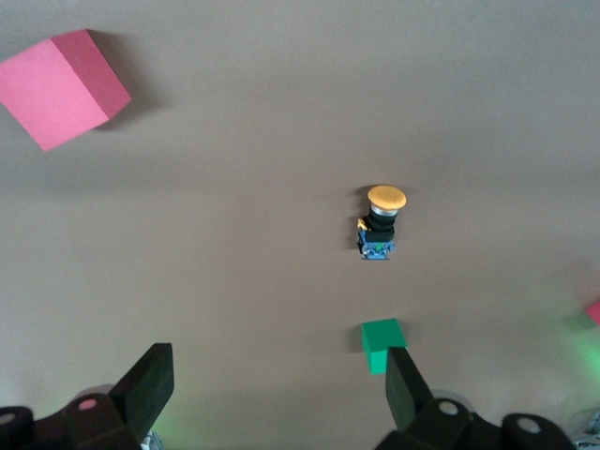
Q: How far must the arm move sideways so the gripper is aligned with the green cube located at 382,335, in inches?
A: right by 4.6 inches
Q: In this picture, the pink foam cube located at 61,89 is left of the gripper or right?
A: left
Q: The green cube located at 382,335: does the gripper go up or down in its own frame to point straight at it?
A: down
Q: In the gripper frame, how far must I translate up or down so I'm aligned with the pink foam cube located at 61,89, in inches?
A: up by 5.9 inches
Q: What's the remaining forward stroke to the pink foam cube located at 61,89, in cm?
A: 10.0 centimeters
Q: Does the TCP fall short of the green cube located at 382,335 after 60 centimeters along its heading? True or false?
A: false
